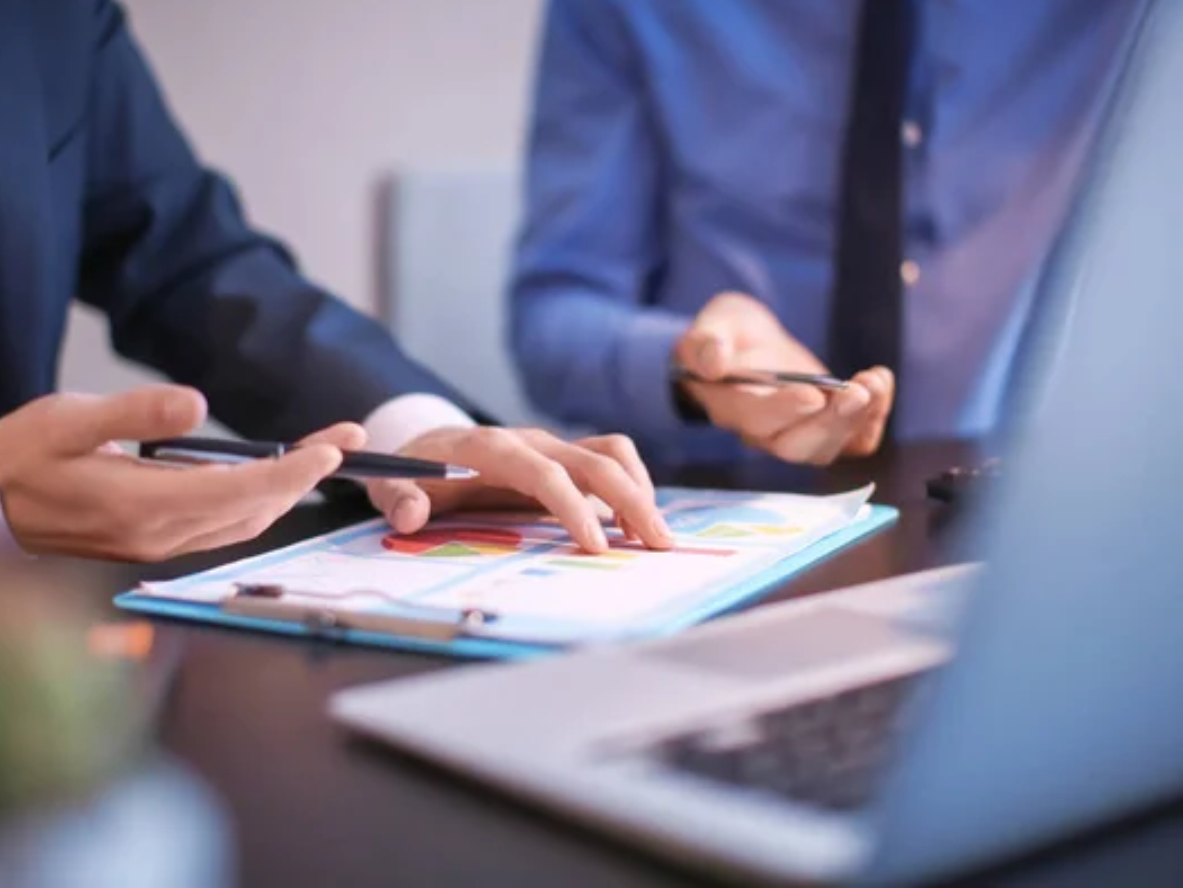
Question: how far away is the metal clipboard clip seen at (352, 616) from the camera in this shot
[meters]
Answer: 0.819 m

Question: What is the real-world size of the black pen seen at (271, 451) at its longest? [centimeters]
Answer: 15.0 cm

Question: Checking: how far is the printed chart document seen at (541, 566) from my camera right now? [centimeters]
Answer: 91.3 cm

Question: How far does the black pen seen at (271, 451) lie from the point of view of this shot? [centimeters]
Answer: 95.9 cm

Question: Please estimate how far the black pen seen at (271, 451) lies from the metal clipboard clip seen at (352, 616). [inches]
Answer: 6.3 in

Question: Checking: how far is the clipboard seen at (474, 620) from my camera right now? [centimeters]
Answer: 80.4 cm

